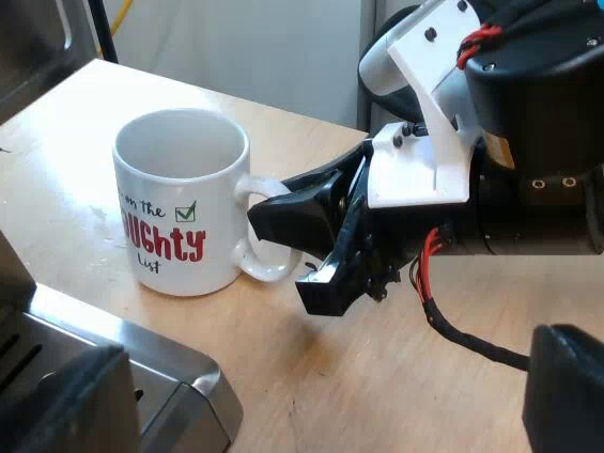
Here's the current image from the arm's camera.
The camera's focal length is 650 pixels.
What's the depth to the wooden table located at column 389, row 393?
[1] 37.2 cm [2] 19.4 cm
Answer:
1
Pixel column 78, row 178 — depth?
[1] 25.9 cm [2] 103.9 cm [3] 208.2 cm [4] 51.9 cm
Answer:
4
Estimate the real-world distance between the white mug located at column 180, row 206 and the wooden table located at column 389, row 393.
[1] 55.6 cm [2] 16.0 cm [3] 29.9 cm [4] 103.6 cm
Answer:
2
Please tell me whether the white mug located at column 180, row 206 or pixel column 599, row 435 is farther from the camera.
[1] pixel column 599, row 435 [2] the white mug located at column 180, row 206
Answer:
2
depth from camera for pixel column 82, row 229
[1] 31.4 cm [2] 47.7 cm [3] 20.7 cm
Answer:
2
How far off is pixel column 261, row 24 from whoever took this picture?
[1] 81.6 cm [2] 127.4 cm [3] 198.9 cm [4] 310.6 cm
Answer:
2
